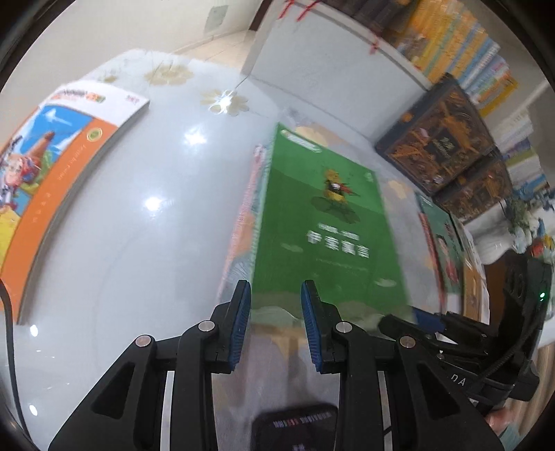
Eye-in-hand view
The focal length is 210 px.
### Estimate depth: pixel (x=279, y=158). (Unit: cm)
21 cm.

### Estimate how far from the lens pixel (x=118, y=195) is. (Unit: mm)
Roughly 145 mm from the viewpoint.

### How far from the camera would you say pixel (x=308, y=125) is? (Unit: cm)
30 cm.

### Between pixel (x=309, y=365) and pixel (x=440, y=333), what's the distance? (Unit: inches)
Around 5 in.

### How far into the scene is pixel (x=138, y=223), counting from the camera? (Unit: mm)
Around 145 mm.

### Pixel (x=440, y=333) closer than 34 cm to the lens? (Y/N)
Y.

